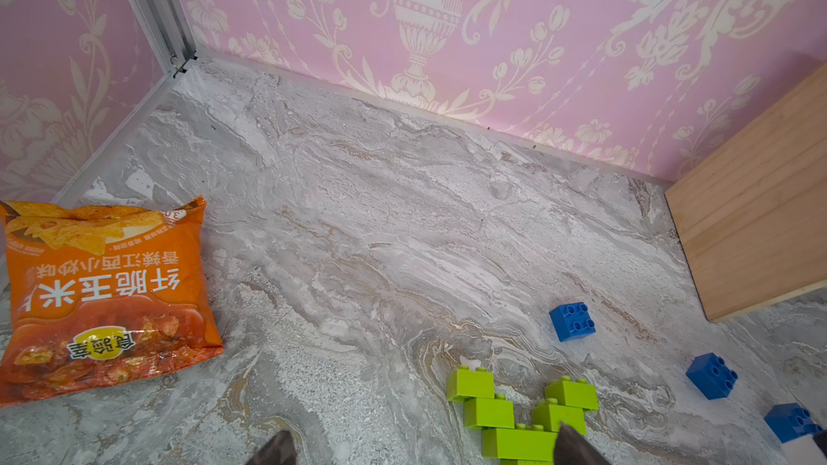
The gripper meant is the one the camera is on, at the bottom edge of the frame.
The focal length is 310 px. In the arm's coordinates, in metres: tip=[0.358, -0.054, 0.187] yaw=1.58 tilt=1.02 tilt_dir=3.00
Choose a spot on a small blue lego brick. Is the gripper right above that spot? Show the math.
Small blue lego brick: pixel (714, 379)
Where the gripper would land: (372, 454)
Error right in the image ≈ 0.345 m
Error up in the image ≈ 0.065 m
Image right, in the arm's axes = (cos(yaw), sin(yaw)) = (cos(1.58), sin(1.58)) = (-0.009, 1.000)
Image up, in the arm's axes = (-sin(yaw), cos(yaw)) = (-1.000, -0.009)
Move = error right · image right + error up · image up = 0.345 · (-0.009, 1.000) + 0.065 · (-1.000, -0.009) = (-0.068, 0.344) m
New position = tip + move = (0.358, -0.054) + (-0.068, 0.344) = (0.290, 0.290) m
Distance to move = √((-0.068)² + 0.344²) = 0.351 m
Lined up (within 0.02 m)? 0.351 ≥ 0.02, so no
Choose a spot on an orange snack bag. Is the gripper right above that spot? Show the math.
Orange snack bag: pixel (111, 312)
Where the gripper would land: (372, 454)
Error right in the image ≈ -0.187 m
Error up in the image ≈ 0.077 m
Image right, in the arm's axes = (cos(yaw), sin(yaw)) = (cos(1.58), sin(1.58)) = (-0.009, 1.000)
Image up, in the arm's axes = (-sin(yaw), cos(yaw)) = (-1.000, -0.009)
Move = error right · image right + error up · image up = -0.187 · (-0.009, 1.000) + 0.077 · (-1.000, -0.009) = (-0.075, -0.188) m
New position = tip + move = (0.358, -0.054) + (-0.075, -0.188) = (0.283, -0.242) m
Distance to move = √((-0.075)² + (-0.188)²) = 0.202 m
Lined up (within 0.02 m)? 0.202 ≥ 0.02, so no
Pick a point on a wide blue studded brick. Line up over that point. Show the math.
Wide blue studded brick: pixel (788, 418)
Where the gripper would land: (372, 454)
Error right in the image ≈ 0.422 m
Error up in the image ≈ 0.032 m
Image right, in the arm's axes = (cos(yaw), sin(yaw)) = (cos(1.58), sin(1.58)) = (-0.009, 1.000)
Image up, in the arm's axes = (-sin(yaw), cos(yaw)) = (-1.000, -0.009)
Move = error right · image right + error up · image up = 0.422 · (-0.009, 1.000) + 0.032 · (-1.000, -0.009) = (-0.036, 0.422) m
New position = tip + move = (0.358, -0.054) + (-0.036, 0.422) = (0.322, 0.368) m
Distance to move = √((-0.036)² + 0.422²) = 0.424 m
Already lined up (within 0.02 m)? 0.424 ≥ 0.02, so no
